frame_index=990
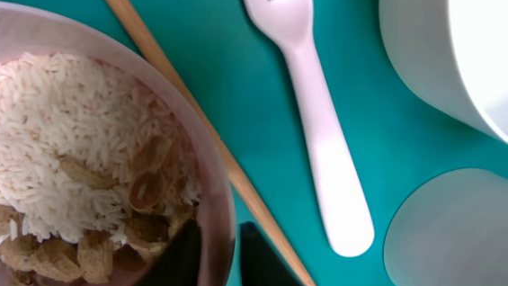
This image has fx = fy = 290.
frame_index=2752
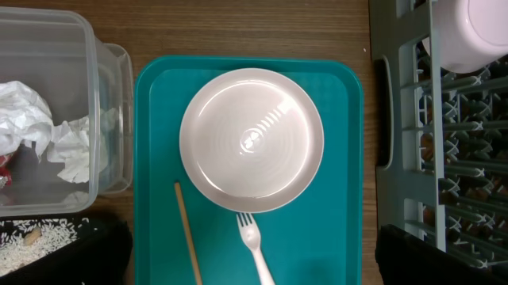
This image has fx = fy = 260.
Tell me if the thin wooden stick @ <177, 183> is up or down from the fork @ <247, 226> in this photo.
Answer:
Up.
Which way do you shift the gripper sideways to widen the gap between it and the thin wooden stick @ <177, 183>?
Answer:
Right.
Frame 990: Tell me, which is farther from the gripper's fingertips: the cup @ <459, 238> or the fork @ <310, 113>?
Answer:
The cup.
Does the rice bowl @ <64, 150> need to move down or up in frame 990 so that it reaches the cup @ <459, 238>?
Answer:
Down.
